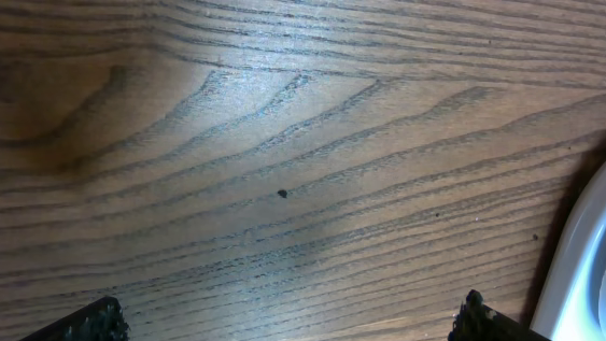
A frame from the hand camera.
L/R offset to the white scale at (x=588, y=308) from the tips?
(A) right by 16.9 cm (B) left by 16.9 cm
(A)
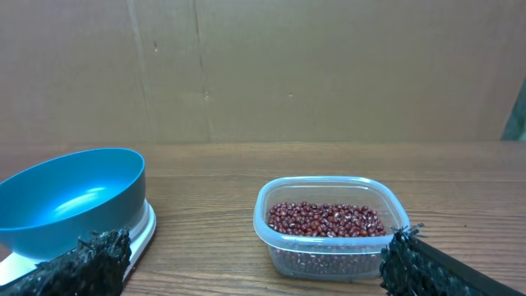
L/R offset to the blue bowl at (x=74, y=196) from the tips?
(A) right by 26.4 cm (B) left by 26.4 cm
(B)
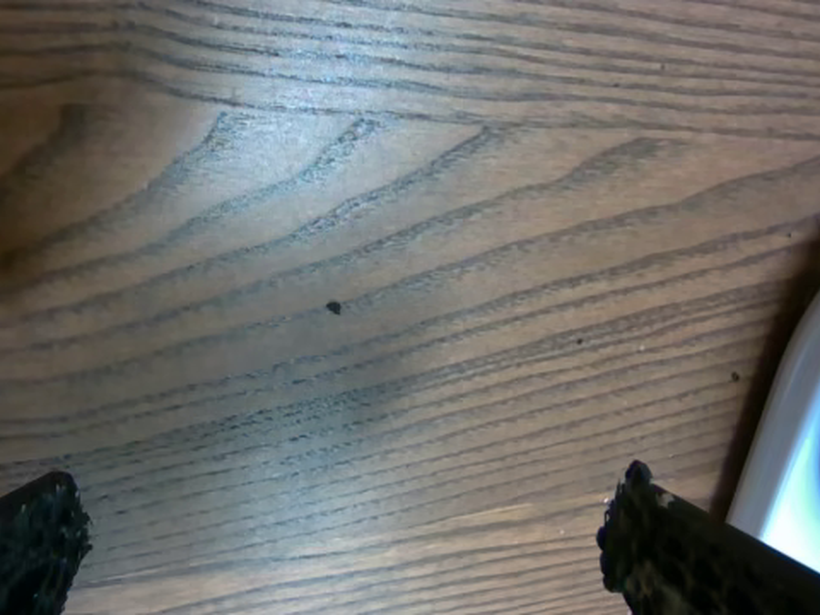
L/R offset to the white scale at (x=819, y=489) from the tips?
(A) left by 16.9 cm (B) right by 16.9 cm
(B)
